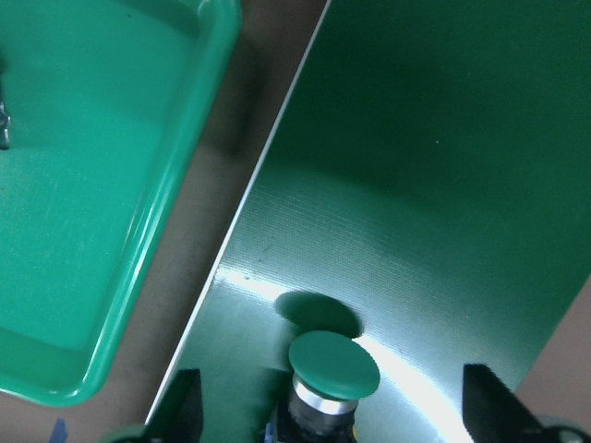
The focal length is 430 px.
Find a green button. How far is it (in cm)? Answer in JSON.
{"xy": [329, 362], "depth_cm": 17.2}
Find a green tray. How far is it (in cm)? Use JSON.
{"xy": [112, 80], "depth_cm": 22.2}
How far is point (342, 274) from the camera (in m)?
0.181
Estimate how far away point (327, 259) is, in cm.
17.9
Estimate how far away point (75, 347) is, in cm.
25.7
